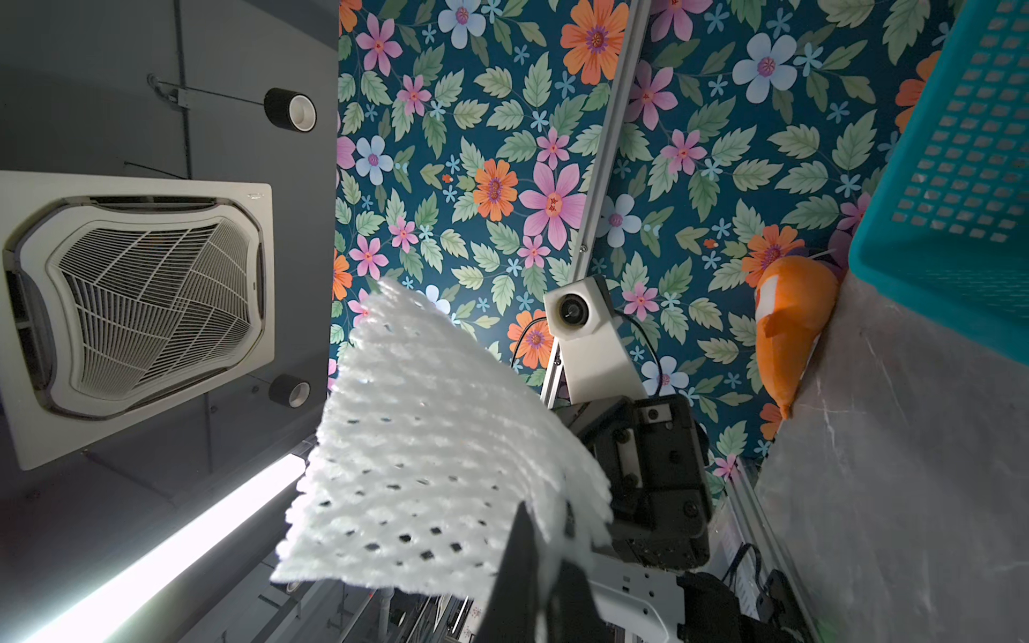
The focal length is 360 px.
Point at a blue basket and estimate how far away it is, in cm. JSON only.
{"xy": [941, 242], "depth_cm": 31.7}
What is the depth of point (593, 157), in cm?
63.0
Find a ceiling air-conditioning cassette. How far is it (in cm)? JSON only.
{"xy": [137, 289], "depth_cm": 126.0}
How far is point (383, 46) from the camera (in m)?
0.657
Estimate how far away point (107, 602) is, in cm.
51.4
